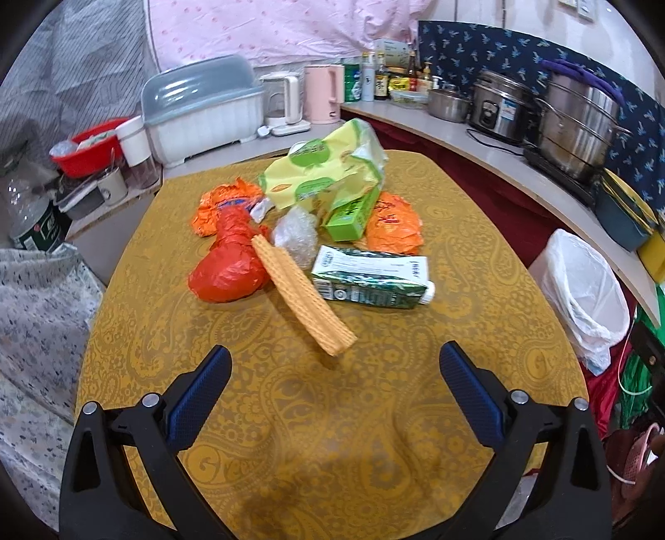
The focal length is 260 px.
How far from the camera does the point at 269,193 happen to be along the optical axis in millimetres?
309

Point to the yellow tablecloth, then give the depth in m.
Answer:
[333, 436], 0.191 m

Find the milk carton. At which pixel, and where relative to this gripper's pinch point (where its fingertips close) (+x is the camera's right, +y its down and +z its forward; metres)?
[371,276], offset (0.038, -0.029, 0.126)

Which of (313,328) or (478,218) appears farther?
(478,218)

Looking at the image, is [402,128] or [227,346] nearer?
[227,346]

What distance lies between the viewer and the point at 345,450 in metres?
0.18

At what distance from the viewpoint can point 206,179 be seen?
512mm

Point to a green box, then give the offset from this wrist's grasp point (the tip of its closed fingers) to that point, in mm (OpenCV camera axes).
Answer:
(347, 218), offset (18, -100, 186)

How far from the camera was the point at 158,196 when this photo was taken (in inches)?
18.42

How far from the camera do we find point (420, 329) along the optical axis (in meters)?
0.26

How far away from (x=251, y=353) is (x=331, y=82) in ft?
2.97

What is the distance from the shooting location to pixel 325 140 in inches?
11.85

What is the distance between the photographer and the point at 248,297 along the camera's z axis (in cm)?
29.3

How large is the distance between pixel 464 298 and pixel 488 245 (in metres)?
0.13

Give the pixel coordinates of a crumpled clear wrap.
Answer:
[295, 234]

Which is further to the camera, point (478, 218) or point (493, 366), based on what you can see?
point (478, 218)

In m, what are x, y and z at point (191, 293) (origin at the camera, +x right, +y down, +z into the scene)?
(-0.183, 0.030, 0.294)

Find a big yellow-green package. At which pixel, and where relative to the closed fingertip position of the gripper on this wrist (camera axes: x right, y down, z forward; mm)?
(324, 170), offset (-11, -163, 180)

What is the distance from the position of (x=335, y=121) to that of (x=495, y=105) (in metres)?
0.62

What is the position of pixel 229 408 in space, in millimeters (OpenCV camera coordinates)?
(-99, 132, 204)

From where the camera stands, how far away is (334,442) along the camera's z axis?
0.19 m

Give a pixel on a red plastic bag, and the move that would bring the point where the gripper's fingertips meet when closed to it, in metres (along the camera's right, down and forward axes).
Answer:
[229,266], offset (-0.108, -0.039, 0.121)

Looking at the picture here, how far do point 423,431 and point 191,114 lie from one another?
83.9 centimetres
